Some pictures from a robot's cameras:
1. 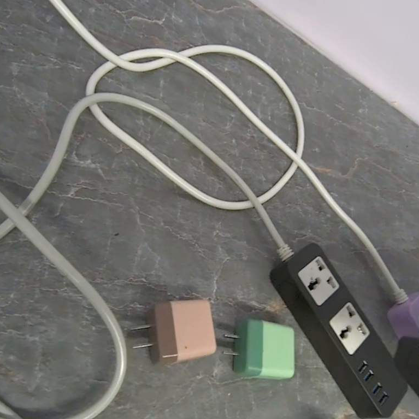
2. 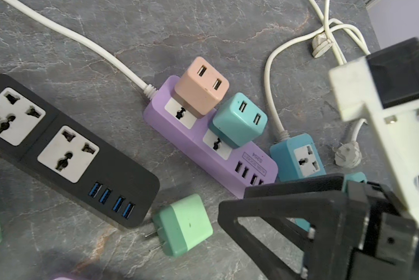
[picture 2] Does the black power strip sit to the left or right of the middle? Left.
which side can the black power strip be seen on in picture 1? Right.
